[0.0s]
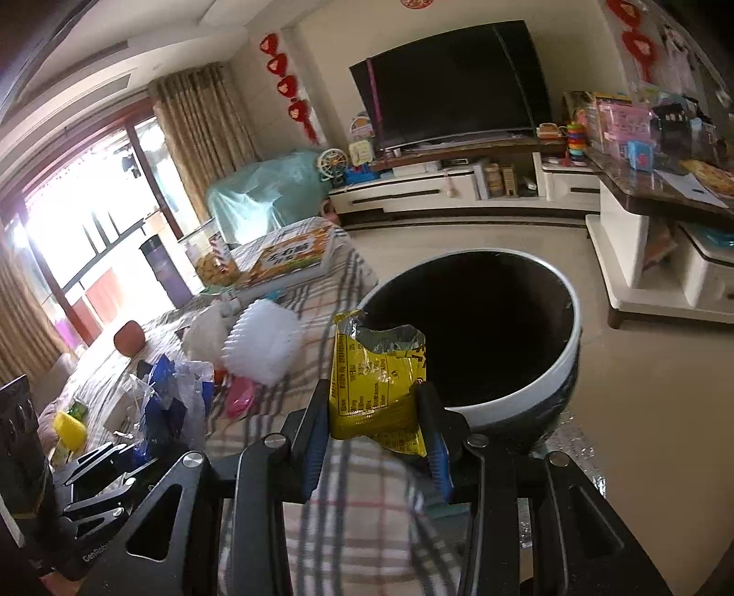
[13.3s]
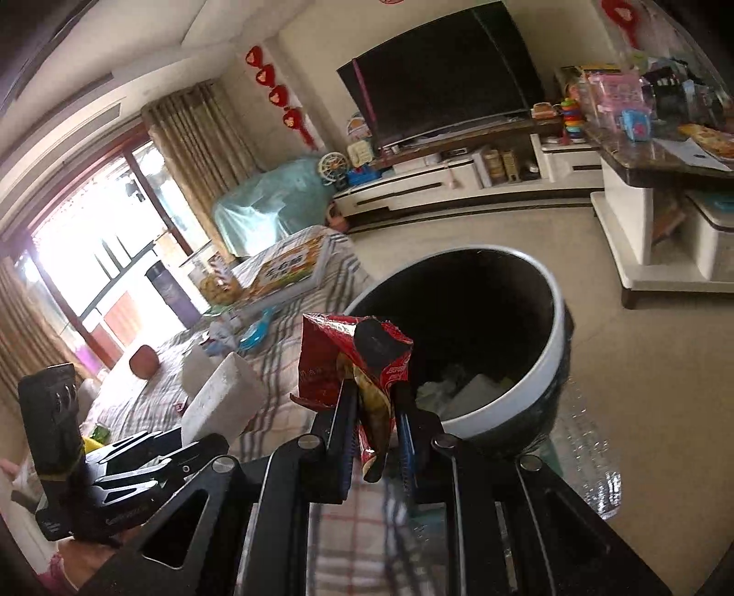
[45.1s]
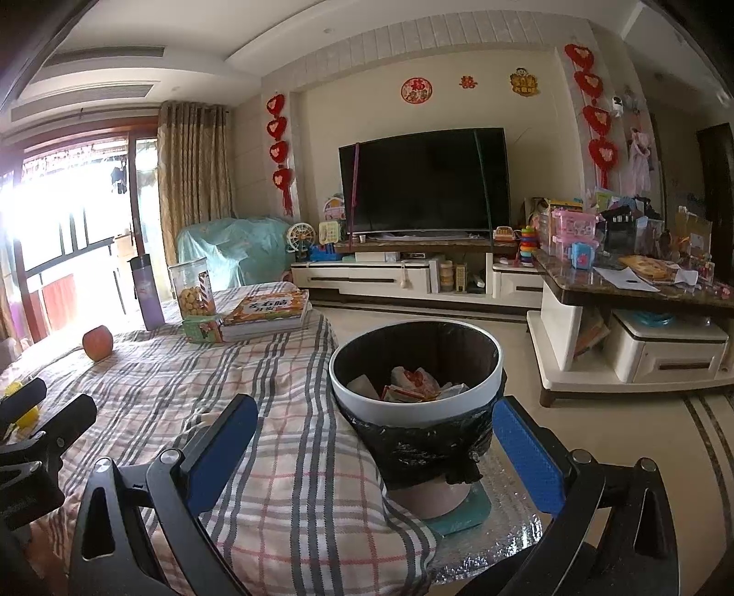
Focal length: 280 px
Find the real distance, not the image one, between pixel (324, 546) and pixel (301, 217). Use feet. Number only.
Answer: 7.8
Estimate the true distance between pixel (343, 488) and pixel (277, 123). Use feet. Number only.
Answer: 8.7
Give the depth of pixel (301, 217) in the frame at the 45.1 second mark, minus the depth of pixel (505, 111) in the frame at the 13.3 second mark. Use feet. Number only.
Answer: 3.8
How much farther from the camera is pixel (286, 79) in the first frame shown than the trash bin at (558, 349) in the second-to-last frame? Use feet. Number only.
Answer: 4.7
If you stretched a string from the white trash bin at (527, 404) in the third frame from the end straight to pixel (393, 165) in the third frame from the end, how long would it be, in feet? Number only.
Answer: 5.7
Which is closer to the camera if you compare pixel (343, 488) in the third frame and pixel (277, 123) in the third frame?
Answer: pixel (343, 488) in the third frame
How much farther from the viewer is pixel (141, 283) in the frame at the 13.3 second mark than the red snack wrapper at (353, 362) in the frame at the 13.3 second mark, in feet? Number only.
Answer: 7.9
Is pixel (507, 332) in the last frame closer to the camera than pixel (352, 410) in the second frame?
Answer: no
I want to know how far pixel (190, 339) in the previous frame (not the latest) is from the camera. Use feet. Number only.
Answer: 1.8
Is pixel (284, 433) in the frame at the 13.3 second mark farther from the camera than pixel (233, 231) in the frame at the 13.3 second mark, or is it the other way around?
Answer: pixel (233, 231) in the frame at the 13.3 second mark
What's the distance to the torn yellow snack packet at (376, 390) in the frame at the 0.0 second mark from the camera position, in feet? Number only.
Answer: 0.4
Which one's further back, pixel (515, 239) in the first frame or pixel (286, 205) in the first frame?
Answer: pixel (286, 205) in the first frame
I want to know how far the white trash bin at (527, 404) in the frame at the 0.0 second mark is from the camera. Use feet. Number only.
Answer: 0.5
